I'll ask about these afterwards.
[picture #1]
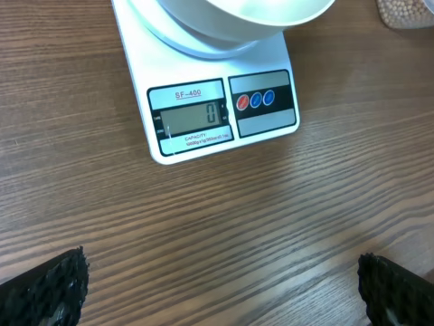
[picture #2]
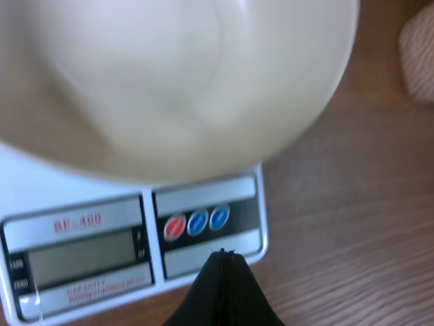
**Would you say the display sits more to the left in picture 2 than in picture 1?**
Yes

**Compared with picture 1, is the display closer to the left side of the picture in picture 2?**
Yes

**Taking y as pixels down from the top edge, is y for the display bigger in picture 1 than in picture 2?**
No

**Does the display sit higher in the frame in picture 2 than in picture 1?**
No

